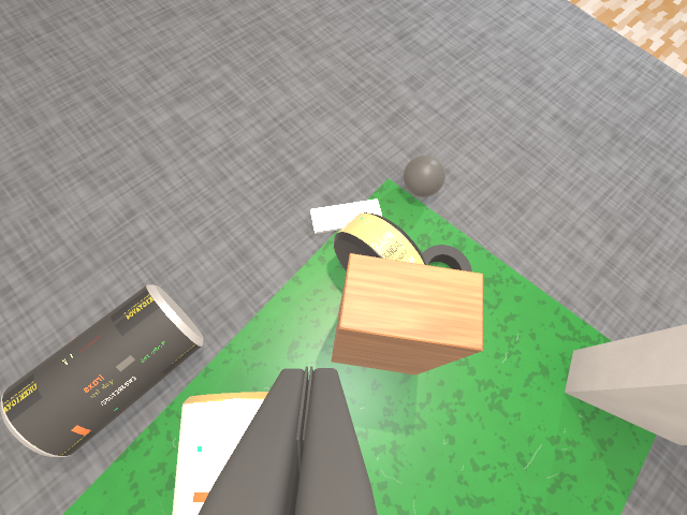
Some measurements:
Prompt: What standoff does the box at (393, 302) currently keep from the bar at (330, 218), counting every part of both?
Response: 0.085 metres

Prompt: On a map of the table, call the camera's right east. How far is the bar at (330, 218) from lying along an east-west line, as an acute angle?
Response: 12°

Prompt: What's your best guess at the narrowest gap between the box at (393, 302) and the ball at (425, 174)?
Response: 0.130 metres

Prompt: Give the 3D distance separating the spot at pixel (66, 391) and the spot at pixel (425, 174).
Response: 0.336 metres

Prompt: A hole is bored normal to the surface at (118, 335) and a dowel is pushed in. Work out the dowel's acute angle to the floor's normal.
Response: 2°

